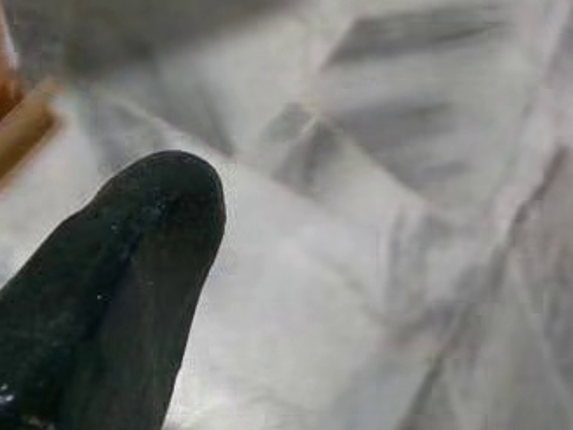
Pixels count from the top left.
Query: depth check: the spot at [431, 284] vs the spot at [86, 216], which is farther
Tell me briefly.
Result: It's the spot at [431, 284].
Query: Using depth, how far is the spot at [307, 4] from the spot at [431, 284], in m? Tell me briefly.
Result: I get 0.478 m.
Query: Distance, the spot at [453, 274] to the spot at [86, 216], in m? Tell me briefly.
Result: My estimate is 0.857 m.
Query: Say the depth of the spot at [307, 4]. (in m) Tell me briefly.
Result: The camera is 1.078 m from the spot at [307, 4].
